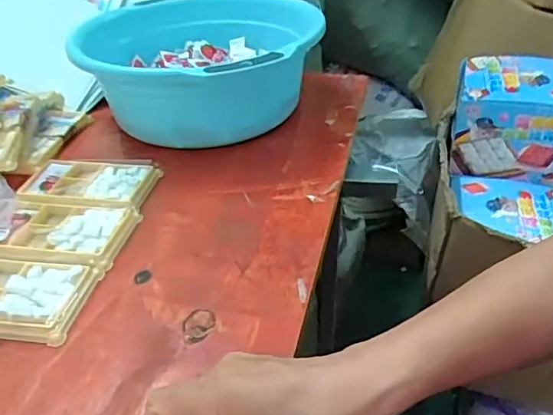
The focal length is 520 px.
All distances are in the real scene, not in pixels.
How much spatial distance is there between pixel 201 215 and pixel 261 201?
0.061 meters

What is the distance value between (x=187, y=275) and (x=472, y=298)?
22.7 cm

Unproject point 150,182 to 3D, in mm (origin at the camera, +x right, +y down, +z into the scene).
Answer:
(-132, -26, 546)

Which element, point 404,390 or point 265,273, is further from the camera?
point 265,273

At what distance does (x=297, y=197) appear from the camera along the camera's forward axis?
0.517 m

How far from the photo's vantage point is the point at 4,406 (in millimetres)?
341

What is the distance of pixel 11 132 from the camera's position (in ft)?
1.887

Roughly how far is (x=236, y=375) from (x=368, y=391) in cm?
6.9

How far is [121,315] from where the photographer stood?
40.7cm

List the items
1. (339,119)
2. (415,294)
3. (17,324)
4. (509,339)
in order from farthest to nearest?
(415,294) → (339,119) → (17,324) → (509,339)

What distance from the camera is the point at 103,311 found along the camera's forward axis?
410 mm

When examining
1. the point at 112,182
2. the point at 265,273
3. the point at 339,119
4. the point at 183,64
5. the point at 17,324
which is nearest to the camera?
the point at 17,324

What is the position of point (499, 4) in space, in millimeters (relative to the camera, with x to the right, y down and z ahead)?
(398, -363, 951)

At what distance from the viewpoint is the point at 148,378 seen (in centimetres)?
35.8

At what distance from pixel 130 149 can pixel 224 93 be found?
15.6cm

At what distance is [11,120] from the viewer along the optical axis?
0.607m

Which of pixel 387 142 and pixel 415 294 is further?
pixel 415 294

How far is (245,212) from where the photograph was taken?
0.505m

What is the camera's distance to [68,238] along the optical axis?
46.5 cm

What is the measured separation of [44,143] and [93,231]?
19.3 centimetres

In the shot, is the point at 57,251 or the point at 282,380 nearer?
the point at 282,380

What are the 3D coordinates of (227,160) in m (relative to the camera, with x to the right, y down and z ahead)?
(-0.056, -0.052, 0.586)

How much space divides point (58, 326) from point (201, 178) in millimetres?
222
